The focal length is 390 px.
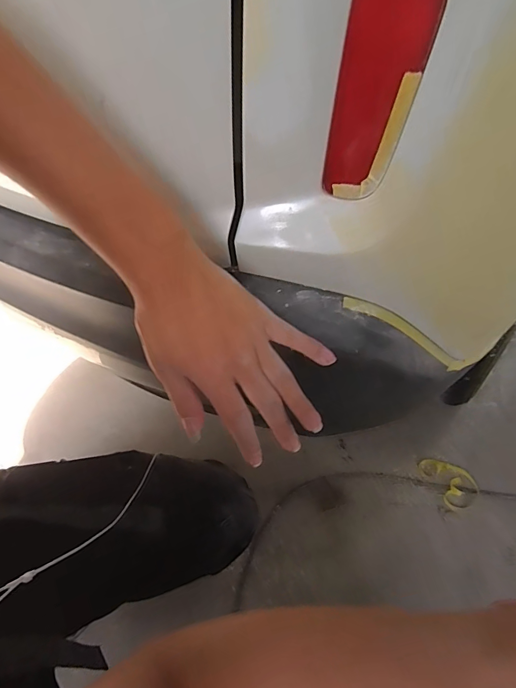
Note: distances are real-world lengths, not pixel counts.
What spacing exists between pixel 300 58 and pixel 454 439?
83.8 centimetres

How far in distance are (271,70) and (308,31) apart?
28mm

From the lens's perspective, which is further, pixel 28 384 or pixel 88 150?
pixel 28 384

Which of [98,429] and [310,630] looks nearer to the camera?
[310,630]

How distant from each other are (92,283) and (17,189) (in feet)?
0.76

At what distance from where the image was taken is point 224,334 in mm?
286

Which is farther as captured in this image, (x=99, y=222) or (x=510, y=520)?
(x=510, y=520)

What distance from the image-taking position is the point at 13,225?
1.434 feet

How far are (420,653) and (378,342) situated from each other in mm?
226

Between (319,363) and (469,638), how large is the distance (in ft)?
0.67

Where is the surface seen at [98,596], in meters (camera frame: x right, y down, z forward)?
(-0.197, 0.312, 0.434)

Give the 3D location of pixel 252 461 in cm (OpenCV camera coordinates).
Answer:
(-0.5, 9.7, 30.4)

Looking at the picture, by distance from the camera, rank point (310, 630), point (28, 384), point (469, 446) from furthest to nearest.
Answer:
point (28, 384) → point (469, 446) → point (310, 630)

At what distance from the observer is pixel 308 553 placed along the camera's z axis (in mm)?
724

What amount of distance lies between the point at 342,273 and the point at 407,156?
3.50 inches

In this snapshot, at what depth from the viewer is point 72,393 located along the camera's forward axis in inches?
38.41

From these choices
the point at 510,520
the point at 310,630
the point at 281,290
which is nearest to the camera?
the point at 310,630

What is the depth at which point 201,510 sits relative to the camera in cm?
52.6

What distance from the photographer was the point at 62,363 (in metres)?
1.06

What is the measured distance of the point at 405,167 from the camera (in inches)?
10.85

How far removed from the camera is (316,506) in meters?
0.78

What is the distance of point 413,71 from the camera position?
24.1cm

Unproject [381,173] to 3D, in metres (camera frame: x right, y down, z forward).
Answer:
(0.082, -0.112, 0.281)
